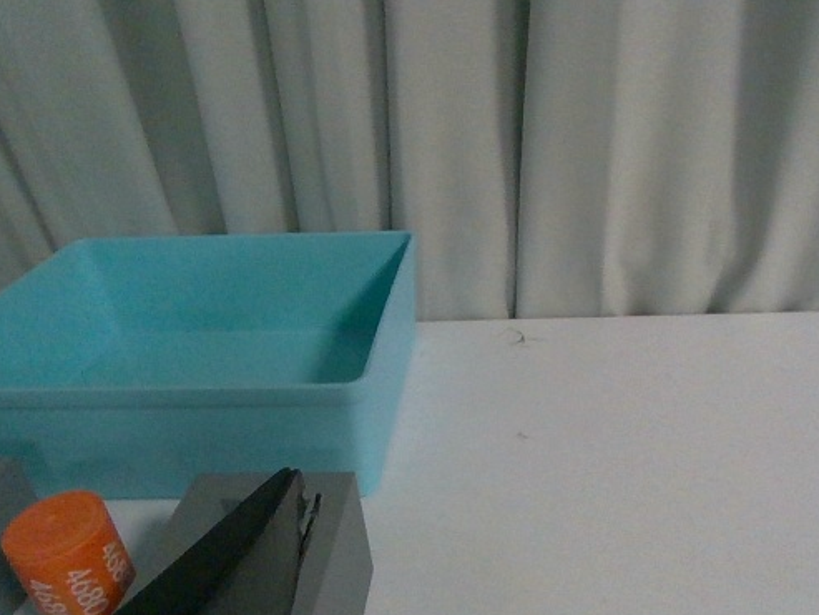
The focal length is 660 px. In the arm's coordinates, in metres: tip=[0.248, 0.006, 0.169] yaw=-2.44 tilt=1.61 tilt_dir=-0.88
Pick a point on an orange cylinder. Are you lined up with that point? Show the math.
Orange cylinder: at (63, 549)
Going straight down, the gripper lands: below the picture
Offset right in the picture ≈ -0.228 m
Offset up in the picture ≈ 0.163 m
Picture right, in the arm's axes = (cos(yaw), sin(yaw)) = (cos(-2.44), sin(-2.44)) = (-0.764, -0.645)
Picture up, in the arm's axes = (-sin(yaw), cos(yaw)) = (0.645, -0.764)
Move = offset right × picture right + offset up × picture up = -0.228 × (-0.764, -0.645) + 0.163 × (0.645, -0.764) = (0.279, 0.023) m
Goal = tip + move = (0.248, 0.006) + (0.279, 0.023) = (0.527, 0.029) m
Length of the move = √(0.279² + 0.023²) = 0.280 m
Lined up (within 0.02 m)? 0.280 ≥ 0.02, so no
